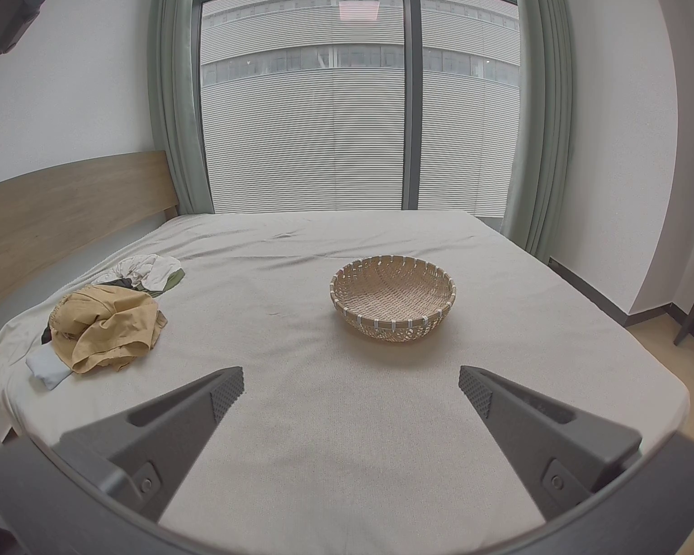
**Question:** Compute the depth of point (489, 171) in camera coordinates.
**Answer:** Approximately 1279 mm.

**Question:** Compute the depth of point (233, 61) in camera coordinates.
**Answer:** Approximately 1054 mm.

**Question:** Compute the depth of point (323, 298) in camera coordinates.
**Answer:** Approximately 597 mm.

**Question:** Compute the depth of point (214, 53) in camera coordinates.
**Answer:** Approximately 1015 mm.

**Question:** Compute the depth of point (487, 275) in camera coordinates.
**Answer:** Approximately 662 mm.

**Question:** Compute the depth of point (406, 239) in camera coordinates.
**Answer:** Approximately 943 mm.

